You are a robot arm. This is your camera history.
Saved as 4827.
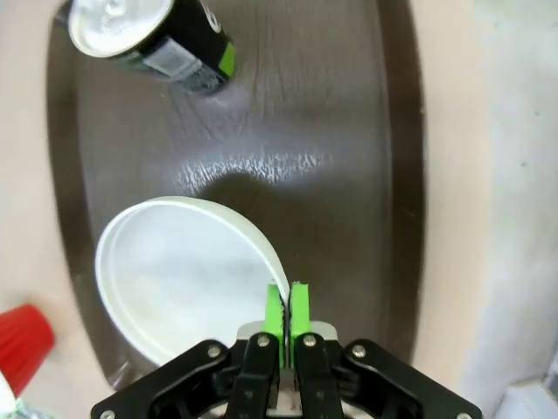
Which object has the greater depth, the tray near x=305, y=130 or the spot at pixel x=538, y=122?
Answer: the spot at pixel x=538, y=122
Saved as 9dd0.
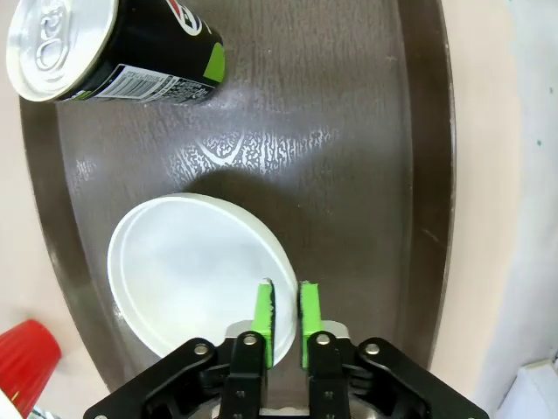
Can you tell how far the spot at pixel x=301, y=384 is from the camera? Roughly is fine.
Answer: 242 millimeters
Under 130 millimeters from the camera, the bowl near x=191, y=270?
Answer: no
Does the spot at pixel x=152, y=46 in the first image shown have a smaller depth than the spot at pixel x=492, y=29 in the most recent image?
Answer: yes
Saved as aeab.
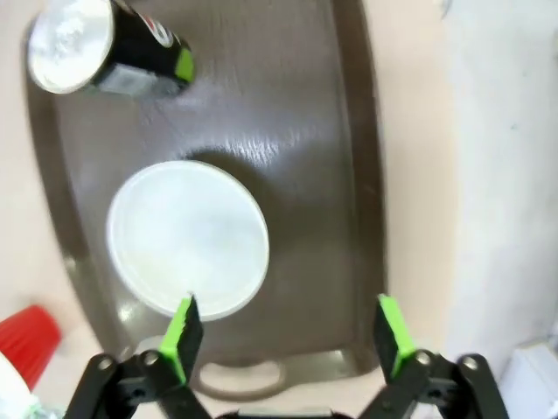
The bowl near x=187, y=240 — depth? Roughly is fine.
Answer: 248 millimeters
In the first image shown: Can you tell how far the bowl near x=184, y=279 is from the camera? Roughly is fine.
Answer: 178 millimeters
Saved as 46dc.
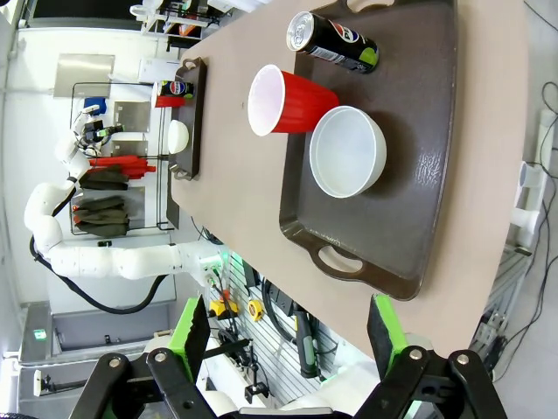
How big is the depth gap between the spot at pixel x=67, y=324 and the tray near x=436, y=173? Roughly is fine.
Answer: 3425 millimeters
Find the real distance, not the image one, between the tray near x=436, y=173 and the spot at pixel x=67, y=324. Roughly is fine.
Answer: 5063 millimeters
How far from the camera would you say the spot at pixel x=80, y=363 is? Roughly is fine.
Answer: 3194 millimeters
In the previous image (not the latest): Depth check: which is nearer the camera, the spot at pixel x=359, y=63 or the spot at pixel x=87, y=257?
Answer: the spot at pixel x=359, y=63
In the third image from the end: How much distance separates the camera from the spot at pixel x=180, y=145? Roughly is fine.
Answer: 195 millimeters
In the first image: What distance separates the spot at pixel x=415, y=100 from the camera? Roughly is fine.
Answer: 190 millimeters
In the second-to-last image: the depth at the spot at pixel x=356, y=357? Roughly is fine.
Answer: 279 millimeters
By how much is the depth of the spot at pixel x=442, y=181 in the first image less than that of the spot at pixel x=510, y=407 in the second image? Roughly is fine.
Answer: 1065 millimeters
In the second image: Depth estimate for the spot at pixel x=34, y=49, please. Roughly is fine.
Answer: 70 millimeters
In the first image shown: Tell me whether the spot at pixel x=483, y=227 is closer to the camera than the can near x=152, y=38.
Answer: no
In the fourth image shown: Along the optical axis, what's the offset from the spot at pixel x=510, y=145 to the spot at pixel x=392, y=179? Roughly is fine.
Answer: 129 millimeters
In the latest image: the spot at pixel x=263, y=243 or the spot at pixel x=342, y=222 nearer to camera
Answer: the spot at pixel x=342, y=222
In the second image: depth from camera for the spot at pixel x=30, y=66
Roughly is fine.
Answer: 72 millimeters
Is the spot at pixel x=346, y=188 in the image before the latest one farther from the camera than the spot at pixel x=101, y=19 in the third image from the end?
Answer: yes
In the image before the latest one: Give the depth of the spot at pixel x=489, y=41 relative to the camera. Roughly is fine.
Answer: 942 millimeters
